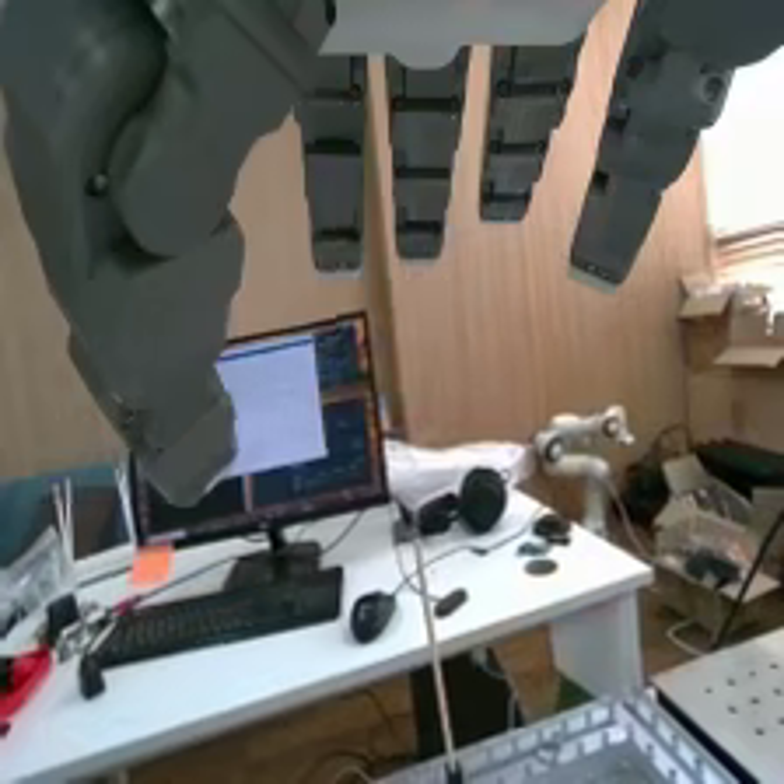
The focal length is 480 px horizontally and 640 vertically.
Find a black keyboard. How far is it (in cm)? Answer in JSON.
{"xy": [260, 610], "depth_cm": 86.1}
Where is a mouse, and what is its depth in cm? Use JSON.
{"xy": [372, 614], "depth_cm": 75.6}
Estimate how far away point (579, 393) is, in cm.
289.8
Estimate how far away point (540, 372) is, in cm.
283.4
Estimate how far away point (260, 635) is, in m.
0.818
